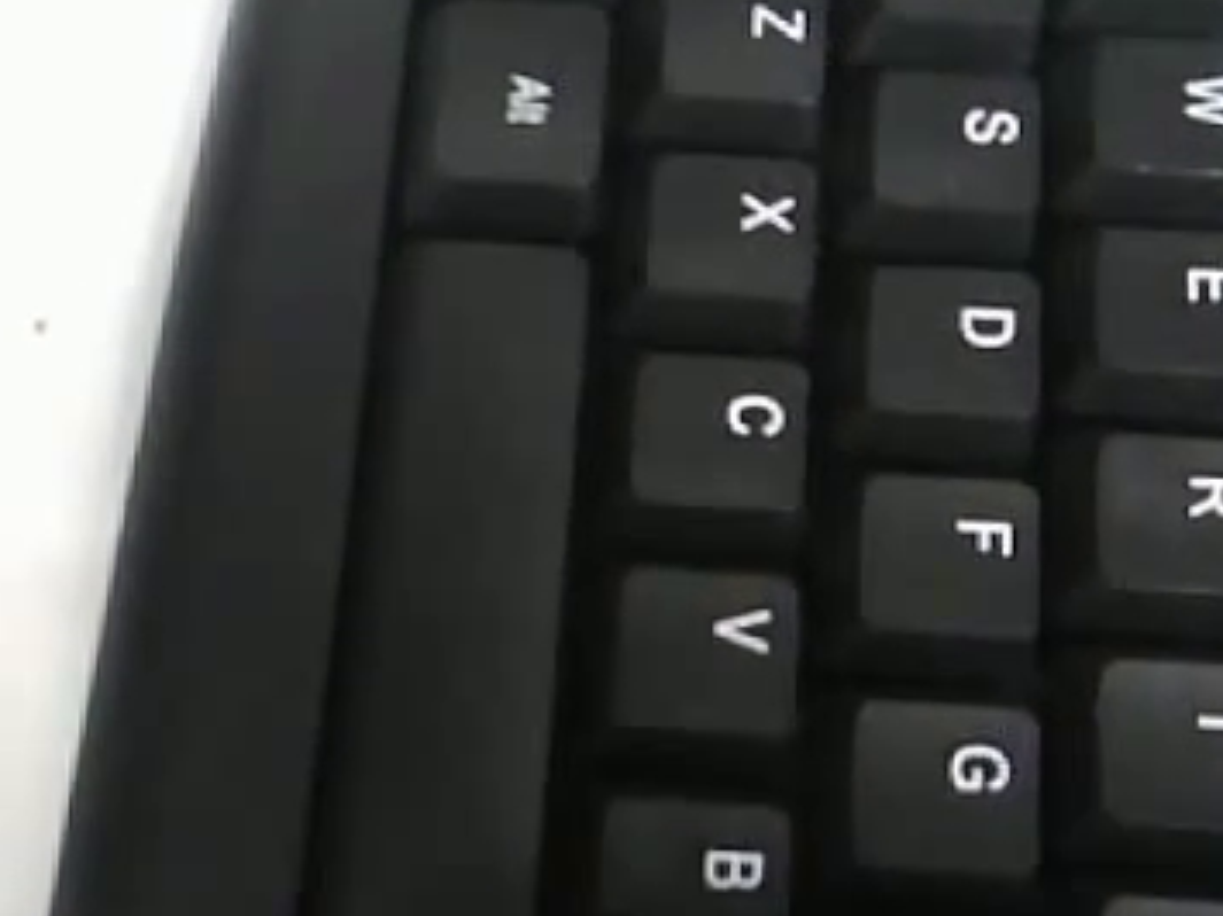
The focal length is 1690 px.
Would turning the camera to the right make the keyboard located at (1007, 452) drift toward the edge of the frame?
Answer: No.
Someone sharing the camera's viewpoint is told to glance toward the keyboard located at (1007, 452). With 12 o'clock straight ahead, should they glance nearer 3 o'clock or 9 o'clock?
Answer: 3 o'clock.
